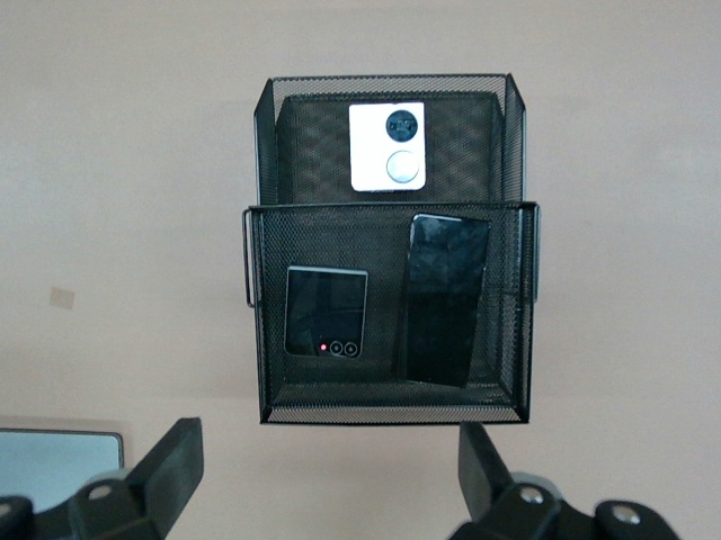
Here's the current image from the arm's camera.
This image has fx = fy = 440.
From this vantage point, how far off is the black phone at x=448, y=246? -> roughly 40.4 cm
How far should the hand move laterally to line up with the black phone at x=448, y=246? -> right: 9.2 cm
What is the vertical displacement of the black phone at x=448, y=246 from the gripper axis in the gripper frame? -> up: 5.4 cm
